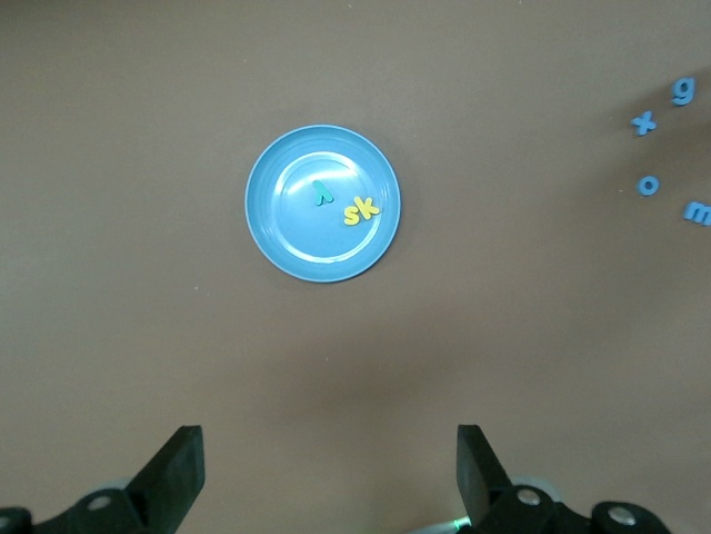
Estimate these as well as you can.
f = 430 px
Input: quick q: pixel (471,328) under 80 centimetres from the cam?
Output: Yes
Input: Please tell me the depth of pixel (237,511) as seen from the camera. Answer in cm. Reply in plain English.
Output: In camera coordinates, pixel (237,511) has a depth of 61.3 centimetres.
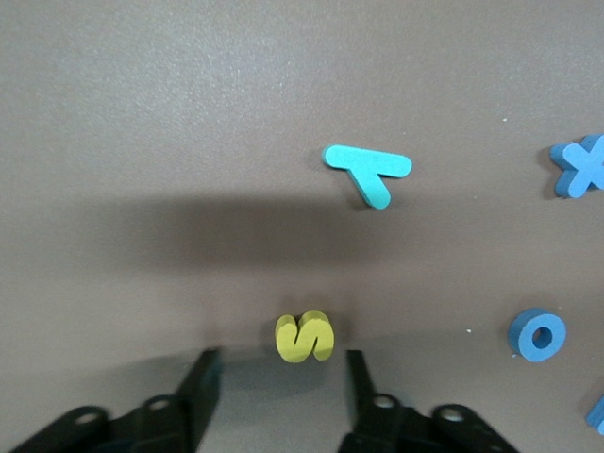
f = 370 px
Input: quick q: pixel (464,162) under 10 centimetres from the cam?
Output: No
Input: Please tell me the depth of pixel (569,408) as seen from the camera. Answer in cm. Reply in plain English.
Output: In camera coordinates, pixel (569,408) has a depth of 19.0 centimetres.
